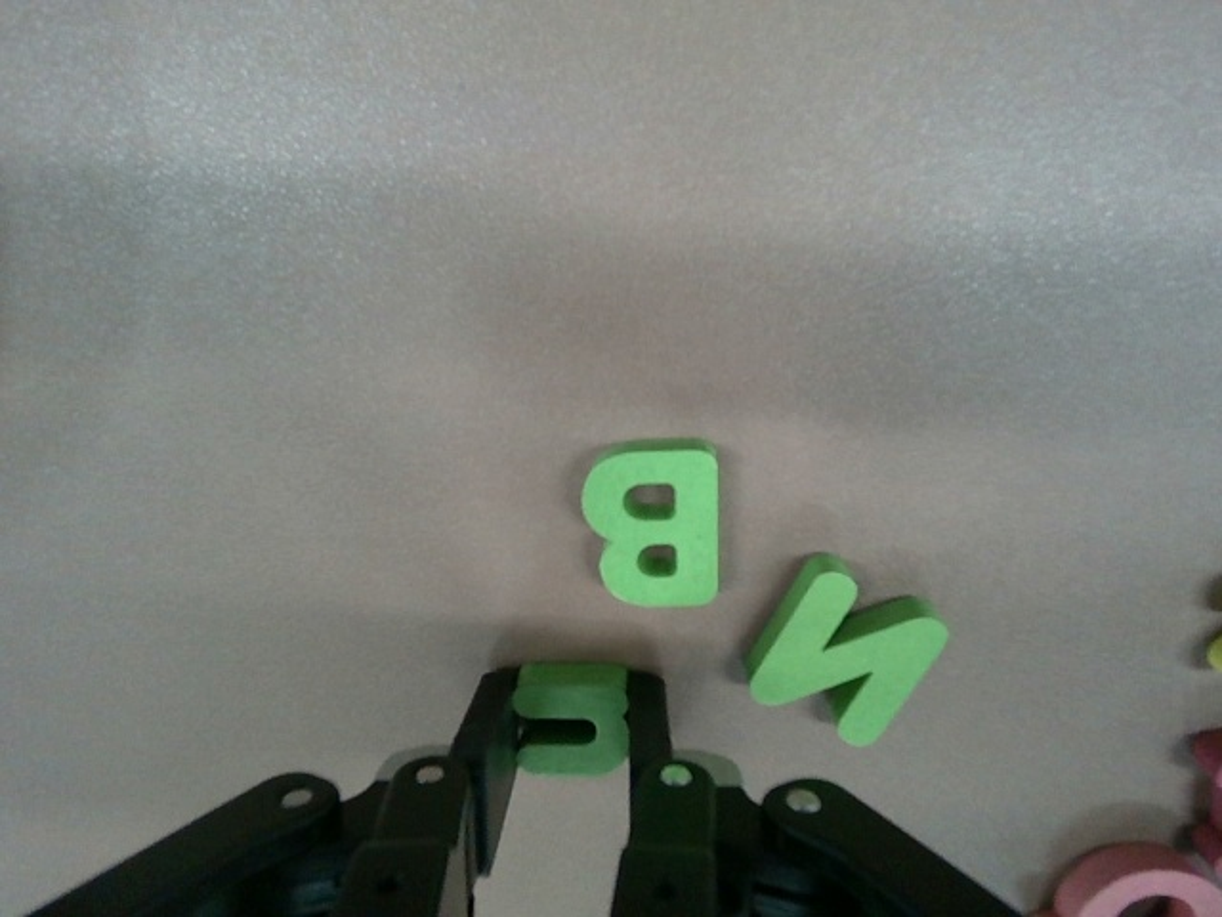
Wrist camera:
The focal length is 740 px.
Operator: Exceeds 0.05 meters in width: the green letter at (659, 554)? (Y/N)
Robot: N
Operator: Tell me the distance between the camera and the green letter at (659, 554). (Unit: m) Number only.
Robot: 0.145
